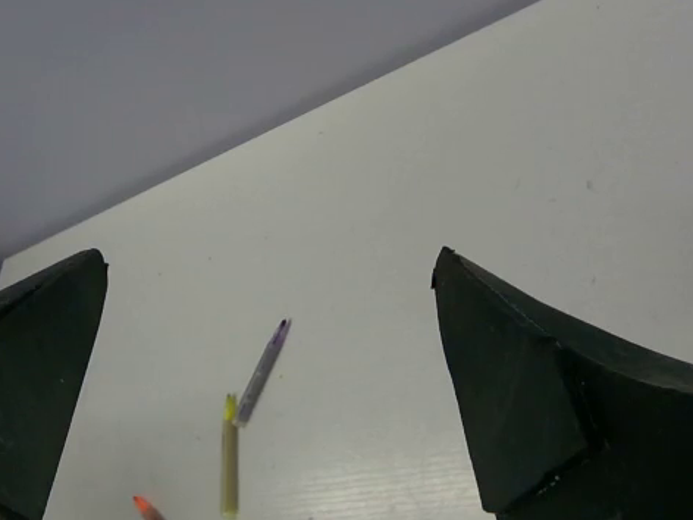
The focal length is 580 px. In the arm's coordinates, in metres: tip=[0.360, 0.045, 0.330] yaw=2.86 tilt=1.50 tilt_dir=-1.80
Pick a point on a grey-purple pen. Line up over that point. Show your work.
Grey-purple pen: at (262, 370)
Spot straight below the gripper: (593, 456)
Error right in the picture ≈ -0.267 m
Error up in the picture ≈ 0.104 m
Picture right, in the arm's axes = (cos(yaw), sin(yaw)) = (cos(2.86), sin(2.86)) = (-0.961, 0.278)
Picture up, in the arm's axes = (-sin(yaw), cos(yaw)) = (-0.278, -0.961)
Move = error right × picture right + error up × picture up = -0.267 × (-0.961, 0.278) + 0.104 × (-0.278, -0.961) = (0.228, -0.174) m
Goal = tip + move = (0.360, 0.045) + (0.228, -0.174) = (0.588, -0.129) m
Length of the move = √(0.228² + (-0.174)²) = 0.287 m
Already lined up (within 0.02 m)? 0.287 ≥ 0.02, so no
